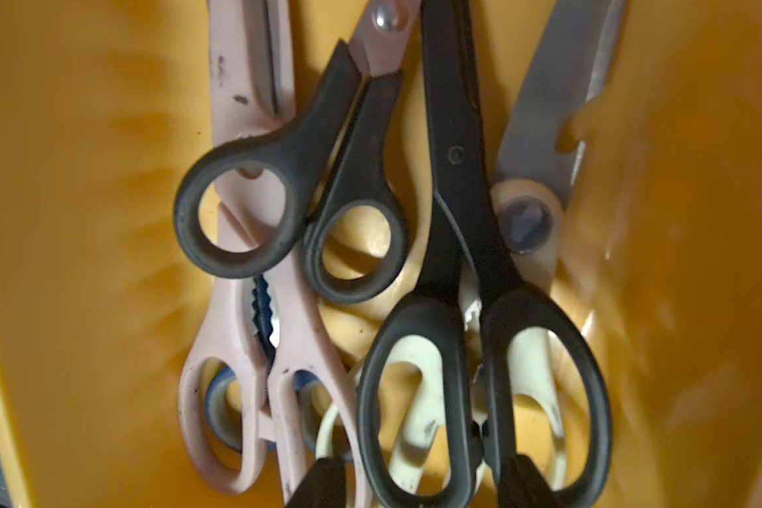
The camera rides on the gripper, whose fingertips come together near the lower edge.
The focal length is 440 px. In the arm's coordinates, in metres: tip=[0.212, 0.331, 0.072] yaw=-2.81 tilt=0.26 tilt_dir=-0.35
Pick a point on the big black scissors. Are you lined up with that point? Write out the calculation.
Big black scissors: at (457, 228)
Going straight down, the gripper lands at: (438, 405)
Gap right in the image ~ 0.002 m
Gap up in the image ~ 0.043 m
Image right, in the arm's axes = (cos(yaw), sin(yaw)) = (cos(-2.81), sin(-2.81)) = (-0.946, -0.326)
Image up, in the arm's axes = (-sin(yaw), cos(yaw)) = (0.326, -0.946)
Move = gap right * image right + gap up * image up = 0.002 * (-0.946, -0.326) + 0.043 * (0.326, -0.946) = (0.012, -0.041) m
Target = tip + move = (0.212, 0.331) + (0.012, -0.041) = (0.224, 0.290) m
Distance to move = sqrt(0.012**2 + (-0.041)**2) = 0.043 m
Lined up (within 0.02 m)? 0.043 >= 0.02, so no
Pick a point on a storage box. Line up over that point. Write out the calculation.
Storage box: at (29, 184)
Going straight down, the gripper lands at: (438, 405)
Gap right in the image ~ -0.092 m
Gap up in the image ~ 0.056 m
Image right, in the arm's axes = (cos(yaw), sin(yaw)) = (cos(-2.81), sin(-2.81)) = (-0.946, -0.326)
Image up, in the arm's axes = (-sin(yaw), cos(yaw)) = (0.326, -0.946)
Move = gap right * image right + gap up * image up = -0.092 * (-0.946, -0.326) + 0.056 * (0.326, -0.946) = (0.105, -0.023) m
Target = tip + move = (0.212, 0.331) + (0.105, -0.023) = (0.317, 0.308) m
Distance to move = sqrt(0.105**2 + (-0.023)**2) = 0.107 m
Lined up before moving (within 0.02 m)? 0.107 >= 0.02, so no
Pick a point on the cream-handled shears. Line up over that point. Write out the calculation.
Cream-handled shears: at (558, 69)
Going straight down, the gripper lands at: (438, 405)
Gap right in the image ~ 0.025 m
Gap up in the image ~ 0.080 m
Image right, in the arm's axes = (cos(yaw), sin(yaw)) = (cos(-2.81), sin(-2.81)) = (-0.946, -0.326)
Image up, in the arm's axes = (-sin(yaw), cos(yaw)) = (0.326, -0.946)
Move = gap right * image right + gap up * image up = 0.025 * (-0.946, -0.326) + 0.080 * (0.326, -0.946) = (0.002, -0.084) m
Target = tip + move = (0.212, 0.331) + (0.002, -0.084) = (0.214, 0.247) m
Distance to move = sqrt(0.002**2 + (-0.084)**2) = 0.084 m
Lined up before moving (within 0.02 m)? 0.084 >= 0.02, so no
